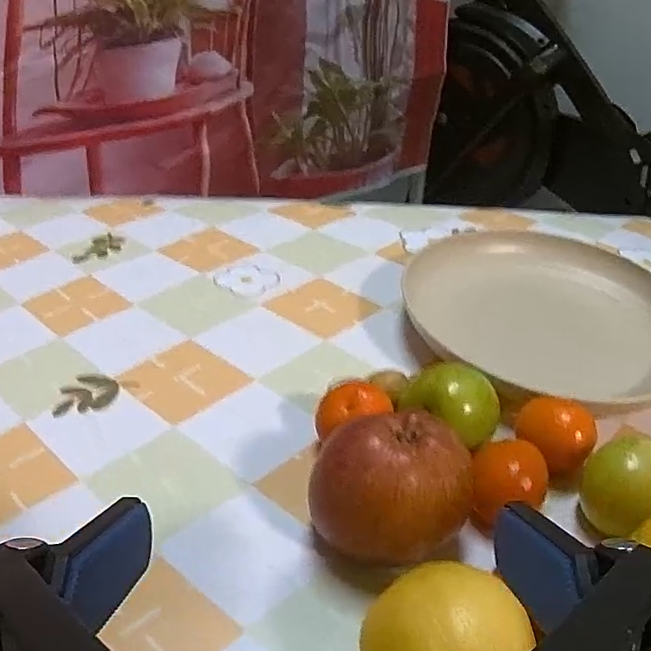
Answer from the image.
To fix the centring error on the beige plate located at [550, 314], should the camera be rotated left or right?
right

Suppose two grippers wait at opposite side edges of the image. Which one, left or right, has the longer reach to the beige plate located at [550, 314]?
left

